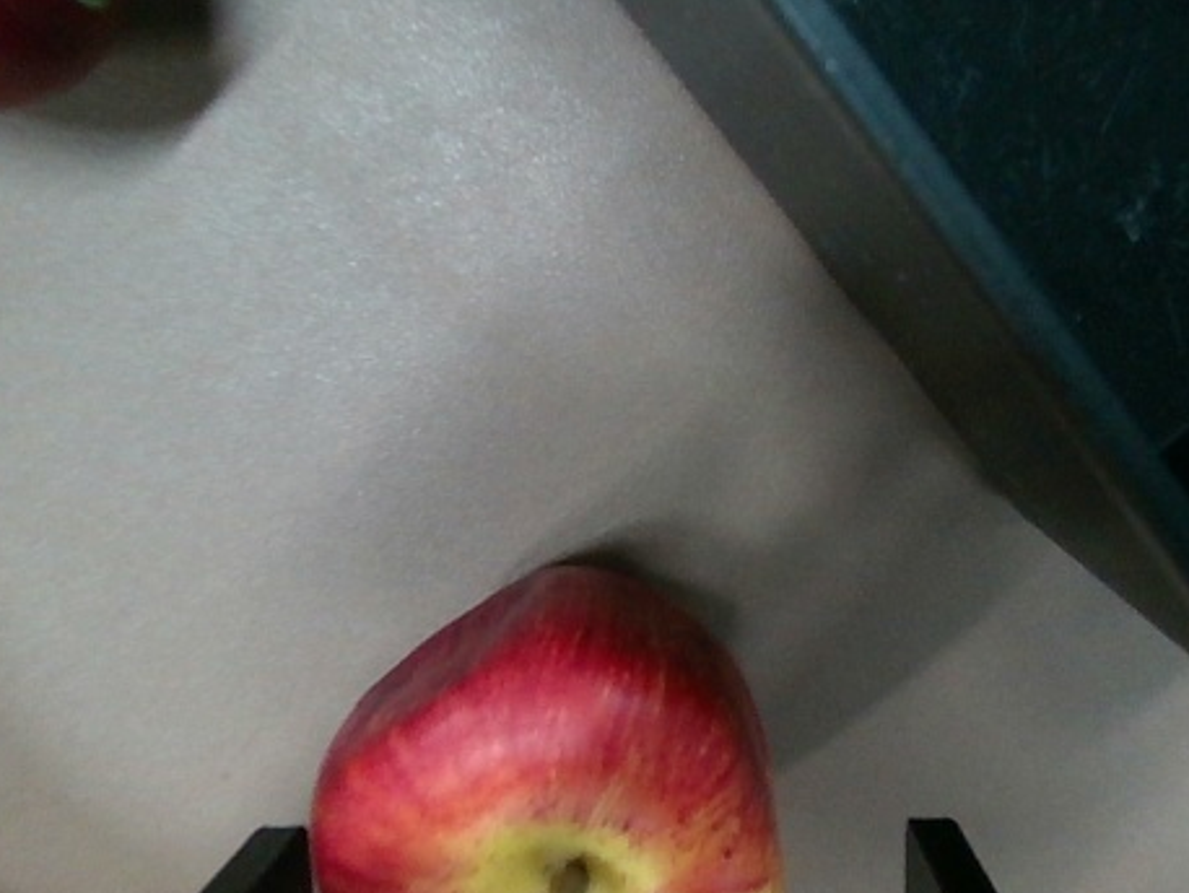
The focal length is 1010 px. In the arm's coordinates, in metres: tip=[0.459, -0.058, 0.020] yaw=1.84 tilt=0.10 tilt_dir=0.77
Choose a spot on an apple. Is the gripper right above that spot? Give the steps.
Apple: pixel (546, 847)
Where the gripper would land: (614, 845)
Error right in the image ≈ -0.008 m
Error up in the image ≈ 0.019 m
Image right, in the arm's axes = (cos(yaw), sin(yaw)) = (cos(1.84), sin(1.84)) = (-0.266, 0.964)
Image up, in the arm's axes = (-sin(yaw), cos(yaw)) = (-0.964, -0.266)
Move = error right × image right + error up × image up = -0.008 × (-0.266, 0.964) + 0.019 × (-0.964, -0.266) = (-0.016, -0.013) m
Target = tip + move = (0.459, -0.058) + (-0.016, -0.013) = (0.443, -0.071) m
Distance to move = √((-0.016)² + (-0.013)²) = 0.021 m
Lined up (within 0.02 m)? 0.021 ≥ 0.02, so no
